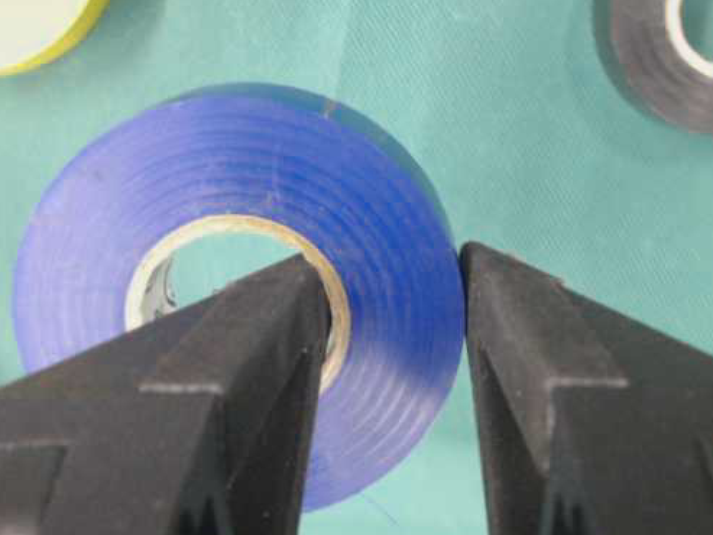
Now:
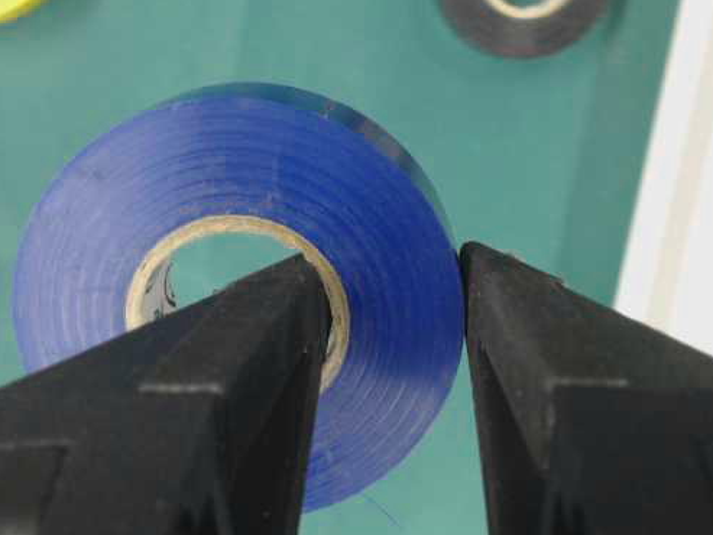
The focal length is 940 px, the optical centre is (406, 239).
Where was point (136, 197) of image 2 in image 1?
moved
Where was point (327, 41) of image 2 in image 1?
[449, 103]
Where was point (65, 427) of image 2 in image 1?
on the gripper
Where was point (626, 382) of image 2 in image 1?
on the gripper
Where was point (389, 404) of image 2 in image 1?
moved
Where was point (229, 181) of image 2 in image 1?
moved
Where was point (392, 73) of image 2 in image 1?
[535, 147]
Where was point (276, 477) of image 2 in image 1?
on the gripper
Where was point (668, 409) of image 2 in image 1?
on the gripper
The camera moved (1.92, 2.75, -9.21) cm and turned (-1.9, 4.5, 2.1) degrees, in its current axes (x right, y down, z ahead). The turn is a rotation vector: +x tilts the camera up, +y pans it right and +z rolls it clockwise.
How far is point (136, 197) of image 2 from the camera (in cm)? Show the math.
In image 1: it moved, so can't triangulate
Depth by eye ≈ 14.5 cm
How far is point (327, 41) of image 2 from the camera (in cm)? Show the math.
In image 1: (449, 103)
Lens distortion: small
Corrected for the turn = (449, 103) rotated by (1.9, -4.5, -2.1) degrees = (370, 71)
Shift in x = 370 - 327 = 43 px
Pixels from centre = 370 - 406 = -36 px
Depth = (focal length · move right - pixels from centre · move ahead) / shift = (940 · 1.92 - (-36) · (-9.21)) / 43 = (1804.8 - 331.56) / 43 = 1473.24 / 43 = 34.3 cm
